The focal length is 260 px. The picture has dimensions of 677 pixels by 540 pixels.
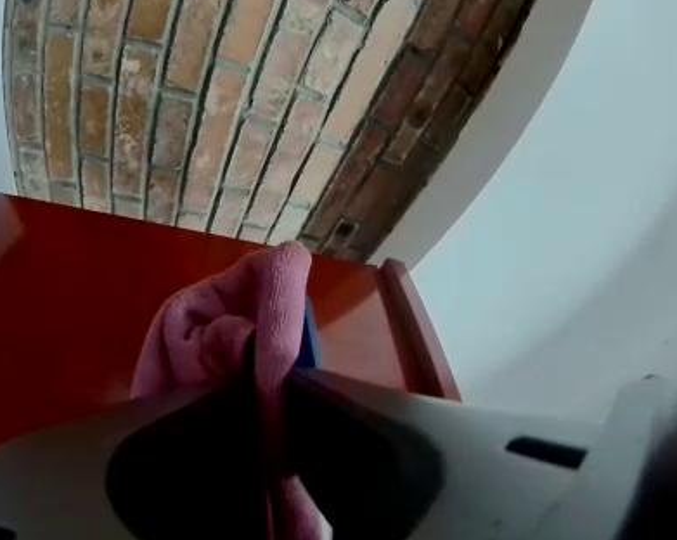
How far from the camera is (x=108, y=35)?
156 mm

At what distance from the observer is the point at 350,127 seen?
37.1 centimetres

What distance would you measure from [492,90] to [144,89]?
1.629ft

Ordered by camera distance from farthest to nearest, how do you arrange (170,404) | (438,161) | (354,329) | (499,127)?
(438,161) → (499,127) → (354,329) → (170,404)

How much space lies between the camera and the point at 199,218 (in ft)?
1.317

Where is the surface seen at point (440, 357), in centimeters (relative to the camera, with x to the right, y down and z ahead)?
(8.5, 7.1, 21.6)

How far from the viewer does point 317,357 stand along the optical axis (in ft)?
0.524

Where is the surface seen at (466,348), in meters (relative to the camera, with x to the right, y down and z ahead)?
(0.361, 0.219, 0.727)

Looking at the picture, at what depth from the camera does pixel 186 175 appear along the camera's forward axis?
1.106 ft

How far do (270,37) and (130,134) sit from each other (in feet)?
0.768

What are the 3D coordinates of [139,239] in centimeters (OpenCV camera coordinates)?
(-12.9, -1.8, 13.7)

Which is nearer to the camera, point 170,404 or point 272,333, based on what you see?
point 170,404

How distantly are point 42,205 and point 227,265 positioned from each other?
0.470 ft

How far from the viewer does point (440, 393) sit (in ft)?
0.636

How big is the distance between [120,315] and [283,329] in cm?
9.3

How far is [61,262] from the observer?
0.317 ft

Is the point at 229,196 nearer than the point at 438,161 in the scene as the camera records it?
Yes

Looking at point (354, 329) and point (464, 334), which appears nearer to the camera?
point (354, 329)

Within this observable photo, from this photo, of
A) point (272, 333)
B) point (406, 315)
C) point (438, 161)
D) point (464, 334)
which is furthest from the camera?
point (464, 334)

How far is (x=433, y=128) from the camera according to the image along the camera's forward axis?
1.365ft

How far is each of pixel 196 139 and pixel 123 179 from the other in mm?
140

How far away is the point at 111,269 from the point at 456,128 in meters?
0.528

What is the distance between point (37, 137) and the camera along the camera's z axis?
7.36 inches
